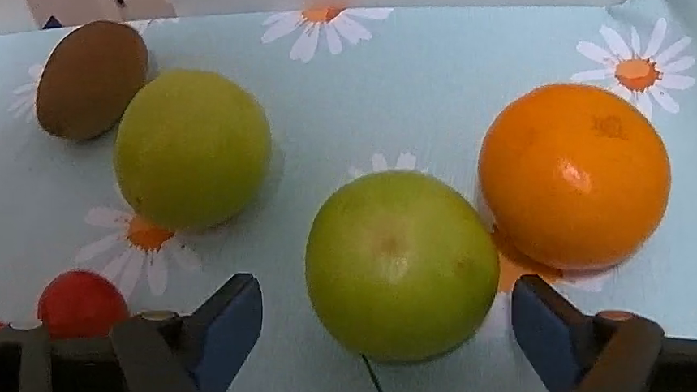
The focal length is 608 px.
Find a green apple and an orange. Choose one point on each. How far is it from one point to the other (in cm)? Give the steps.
Green apple: pixel (401, 265), depth ≈ 14.2 cm
Orange: pixel (575, 186), depth ≈ 16.1 cm
Offset across the image ≈ 5.2 cm
Depth offset = 16.1 - 14.2 = 1.9 cm
Distance = √(offset across the image² + depth offset²) = √(5.2² + 1.9²) = 5.5 cm
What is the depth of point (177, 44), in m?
0.291
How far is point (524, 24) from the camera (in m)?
0.267
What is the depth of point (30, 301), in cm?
20.2
